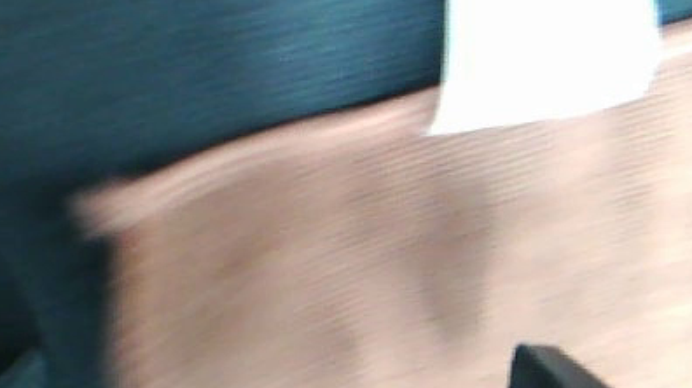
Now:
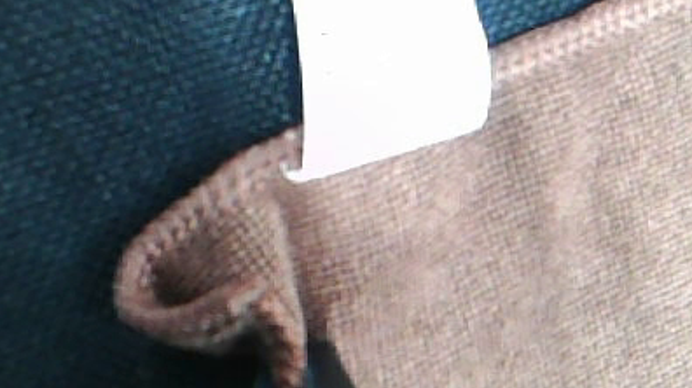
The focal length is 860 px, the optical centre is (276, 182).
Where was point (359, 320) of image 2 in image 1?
[473, 268]
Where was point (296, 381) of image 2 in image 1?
on the gripper
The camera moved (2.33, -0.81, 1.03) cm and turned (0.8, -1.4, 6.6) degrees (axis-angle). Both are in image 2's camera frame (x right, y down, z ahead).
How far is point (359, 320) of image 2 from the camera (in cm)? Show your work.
In image 1: (473, 268)
Lens distortion: small
Corrected for the turn = (473, 268) rotated by (-0.8, 1.4, -6.6) degrees = (505, 256)
Disparity in x = 505 - 359 = 146 px
Pixels from centre = 505 - 276 = 229 px
Depth = (focal length * move right - pixels from centre * move ahead) / disparity = (860 * 2.33 - 229 * 1.03) / 146 = (2003.8 - 235.87) / 146 = 1767.93 / 146 = 12.1 cm
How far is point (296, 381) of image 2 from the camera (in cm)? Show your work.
In image 1: it moves with the camera, so can't triangulate
Estimated depth ≈ 10.4 cm
